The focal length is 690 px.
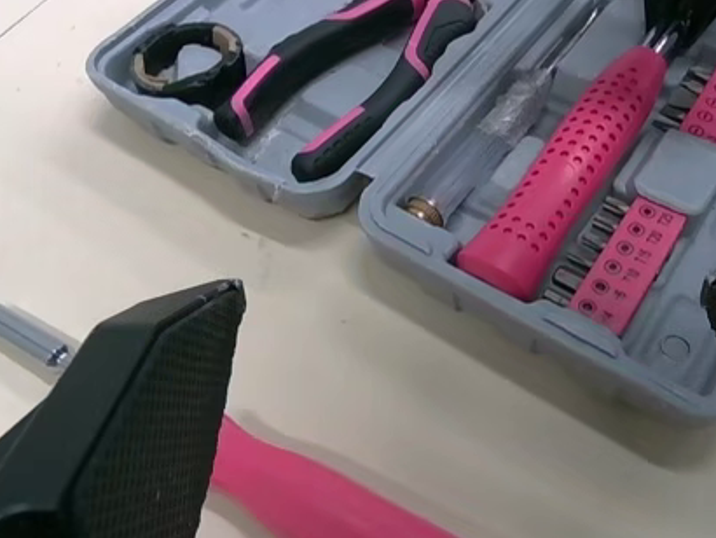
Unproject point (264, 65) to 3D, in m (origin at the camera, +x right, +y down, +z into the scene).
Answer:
(-0.033, -0.073, 0.246)

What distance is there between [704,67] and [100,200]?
0.734 ft

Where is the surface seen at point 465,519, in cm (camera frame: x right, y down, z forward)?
(2.8, 6.4, 17.6)

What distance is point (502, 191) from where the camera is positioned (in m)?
0.218

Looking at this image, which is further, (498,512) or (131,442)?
(498,512)

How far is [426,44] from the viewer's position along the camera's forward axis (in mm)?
249

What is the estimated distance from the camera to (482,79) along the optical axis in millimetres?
230

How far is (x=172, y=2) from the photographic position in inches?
10.91

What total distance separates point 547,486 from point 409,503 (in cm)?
3.6

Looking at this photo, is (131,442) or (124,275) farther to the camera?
(124,275)

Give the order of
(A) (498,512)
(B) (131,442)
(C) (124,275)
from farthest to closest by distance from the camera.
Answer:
(C) (124,275) → (A) (498,512) → (B) (131,442)

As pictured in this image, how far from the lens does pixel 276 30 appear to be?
0.279 meters

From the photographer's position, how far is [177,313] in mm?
82

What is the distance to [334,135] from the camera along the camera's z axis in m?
0.228

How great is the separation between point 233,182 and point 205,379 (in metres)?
0.170

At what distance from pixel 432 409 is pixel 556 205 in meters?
0.069

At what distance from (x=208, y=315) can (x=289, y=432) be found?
113 mm

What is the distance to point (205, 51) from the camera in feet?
0.888

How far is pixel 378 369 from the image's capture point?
20.2cm

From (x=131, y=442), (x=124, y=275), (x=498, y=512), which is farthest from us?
(x=124, y=275)

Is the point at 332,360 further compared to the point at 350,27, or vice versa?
the point at 350,27

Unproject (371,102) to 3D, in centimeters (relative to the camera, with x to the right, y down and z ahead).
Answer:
(0.5, -5.8, 23.5)

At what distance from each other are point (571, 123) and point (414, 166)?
2.09 inches
